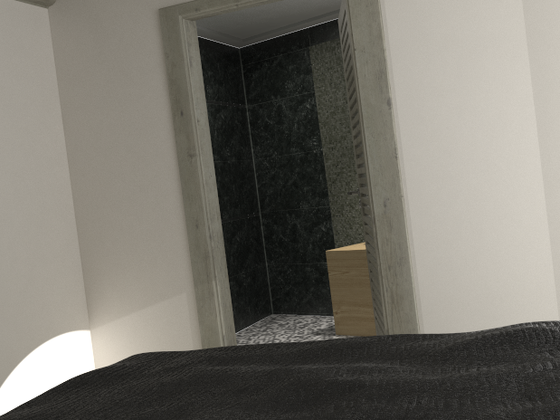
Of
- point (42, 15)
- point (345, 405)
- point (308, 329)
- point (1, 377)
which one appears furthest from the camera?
point (308, 329)

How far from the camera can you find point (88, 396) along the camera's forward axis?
2.49 meters

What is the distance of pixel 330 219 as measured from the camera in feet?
25.1

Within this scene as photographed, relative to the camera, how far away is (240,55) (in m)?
8.36

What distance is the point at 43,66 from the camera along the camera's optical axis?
5.47 meters

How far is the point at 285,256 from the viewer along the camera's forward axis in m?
8.20

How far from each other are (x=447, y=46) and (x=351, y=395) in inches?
105

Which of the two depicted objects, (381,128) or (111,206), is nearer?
(381,128)

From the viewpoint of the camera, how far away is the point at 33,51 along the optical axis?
5.38 m

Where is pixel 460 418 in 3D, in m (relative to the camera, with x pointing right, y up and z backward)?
(0.39, -0.45, -1.69)

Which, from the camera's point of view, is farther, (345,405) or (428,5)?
(428,5)

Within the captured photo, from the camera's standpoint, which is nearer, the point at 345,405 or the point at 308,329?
the point at 345,405

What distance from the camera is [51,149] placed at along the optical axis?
5.45 m

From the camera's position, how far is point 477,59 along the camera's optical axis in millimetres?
4108

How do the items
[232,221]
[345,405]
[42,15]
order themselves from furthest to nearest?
[232,221], [42,15], [345,405]

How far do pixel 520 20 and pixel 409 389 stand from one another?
8.82 ft

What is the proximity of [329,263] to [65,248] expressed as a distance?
88.6 inches

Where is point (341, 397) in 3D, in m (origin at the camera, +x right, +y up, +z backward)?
(0.16, -0.47, -2.00)

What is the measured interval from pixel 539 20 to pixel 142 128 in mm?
2596

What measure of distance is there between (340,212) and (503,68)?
3603mm

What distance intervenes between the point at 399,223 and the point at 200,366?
1973mm

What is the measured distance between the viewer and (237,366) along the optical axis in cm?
260

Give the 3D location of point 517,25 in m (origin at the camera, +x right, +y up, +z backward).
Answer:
(1.25, 0.97, -4.02)
